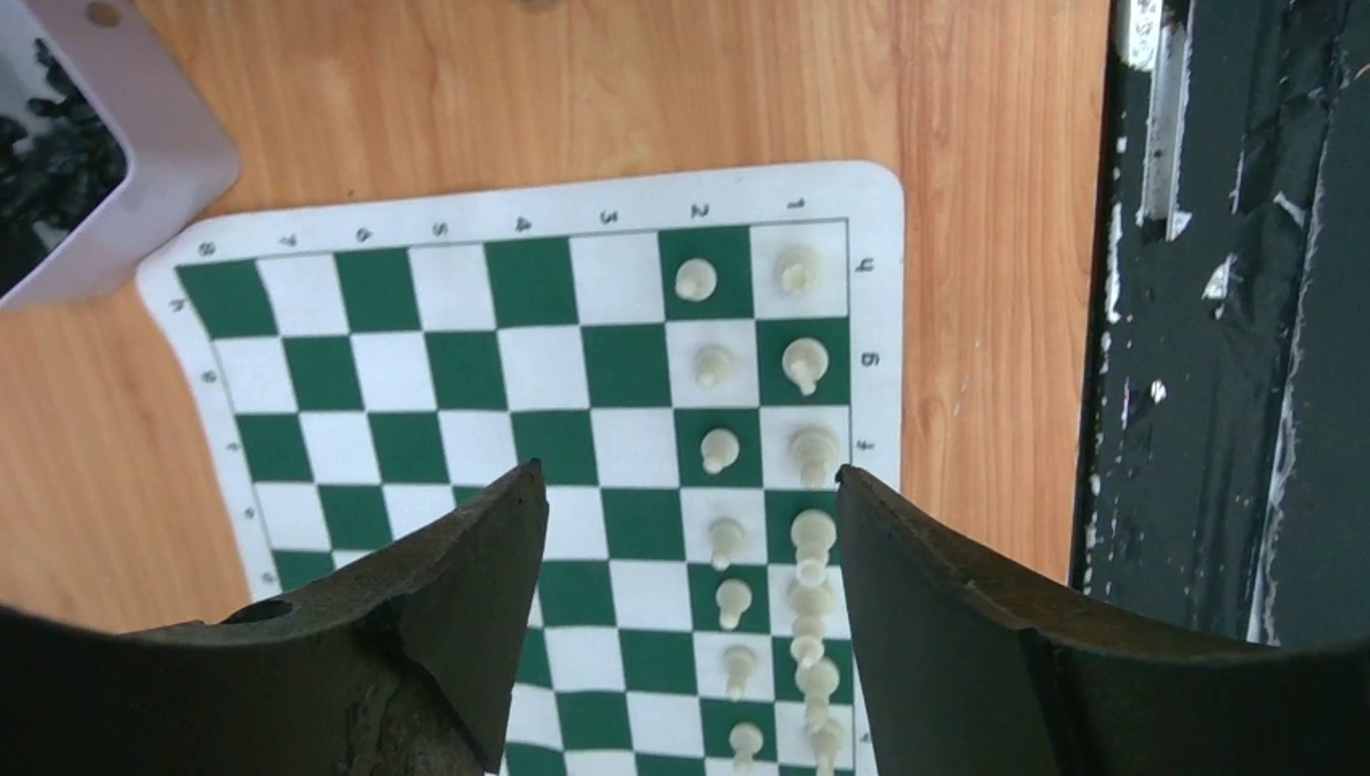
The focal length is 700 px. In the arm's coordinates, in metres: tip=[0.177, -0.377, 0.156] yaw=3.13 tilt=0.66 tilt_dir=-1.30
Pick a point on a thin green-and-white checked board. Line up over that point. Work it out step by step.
Thin green-and-white checked board: at (430, 340)
Spot straight below the gripper: (766, 348)
Gap right in the image ≈ -0.149 m
Gap up in the image ≈ -0.003 m
Image right, in the arm's axes = (cos(yaw), sin(yaw)) = (cos(3.13), sin(3.13)) = (-1.000, 0.012)
Image up, in the arm's axes = (-sin(yaw), cos(yaw)) = (-0.012, -1.000)
Move = gap right × image right + gap up × image up = -0.149 × (-1.000, 0.012) + (-0.003) × (-0.012, -1.000) = (0.149, 0.001) m
New position = tip + move = (0.177, -0.377) + (0.149, 0.001) = (0.326, -0.376) m
Distance to move = √(0.149² + 0.001²) = 0.149 m
Lined up already (within 0.02 m)? 0.149 ≥ 0.02, so no
